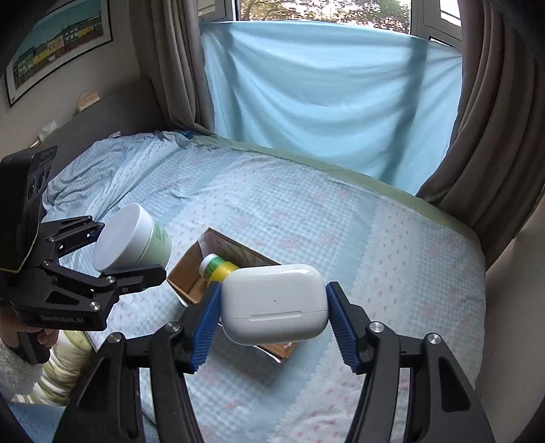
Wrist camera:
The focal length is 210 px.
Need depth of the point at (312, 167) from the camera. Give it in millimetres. about 764 millimetres
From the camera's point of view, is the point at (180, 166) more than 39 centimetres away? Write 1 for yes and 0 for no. 1
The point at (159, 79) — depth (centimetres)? about 83.7 centimetres
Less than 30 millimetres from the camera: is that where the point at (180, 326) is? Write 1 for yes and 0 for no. 0
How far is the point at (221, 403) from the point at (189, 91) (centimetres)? about 127.4 centimetres
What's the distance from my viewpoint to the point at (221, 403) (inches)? about 12.2 inches
